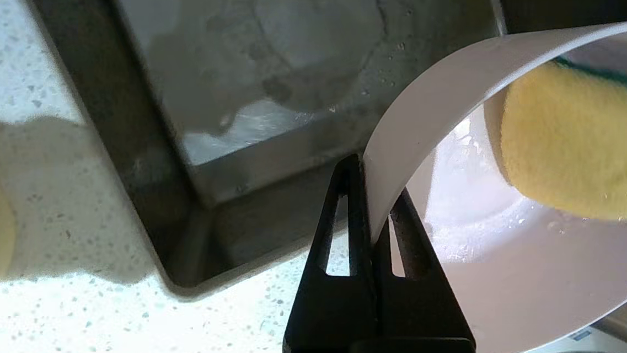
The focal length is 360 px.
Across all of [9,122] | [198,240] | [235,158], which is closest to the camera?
[9,122]

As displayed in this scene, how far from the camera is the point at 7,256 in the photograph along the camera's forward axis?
197 mm

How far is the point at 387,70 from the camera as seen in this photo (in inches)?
18.55

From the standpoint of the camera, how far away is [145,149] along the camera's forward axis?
0.306 m

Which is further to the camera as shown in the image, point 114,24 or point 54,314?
point 114,24

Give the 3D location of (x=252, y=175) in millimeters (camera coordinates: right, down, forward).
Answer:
(-75, -1, 446)

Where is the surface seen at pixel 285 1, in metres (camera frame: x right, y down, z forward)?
(-0.032, -0.207, 0.428)

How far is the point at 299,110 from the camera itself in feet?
1.484

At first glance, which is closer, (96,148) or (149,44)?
(96,148)

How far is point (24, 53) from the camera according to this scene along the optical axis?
20.6 centimetres

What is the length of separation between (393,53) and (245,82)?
197mm

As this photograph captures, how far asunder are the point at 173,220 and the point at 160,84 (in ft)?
0.610

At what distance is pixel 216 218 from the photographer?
0.410 meters

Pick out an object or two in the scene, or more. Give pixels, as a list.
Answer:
- bowl (524, 273)

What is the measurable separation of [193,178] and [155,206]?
0.162m

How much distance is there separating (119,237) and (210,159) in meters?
0.214

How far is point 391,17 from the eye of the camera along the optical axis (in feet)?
1.514

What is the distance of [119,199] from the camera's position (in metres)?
0.222
